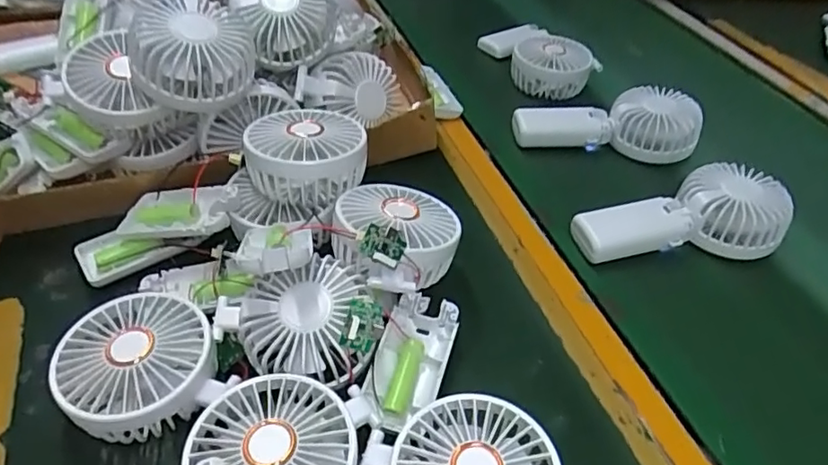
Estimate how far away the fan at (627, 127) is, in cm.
57.7
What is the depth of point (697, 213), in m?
0.46
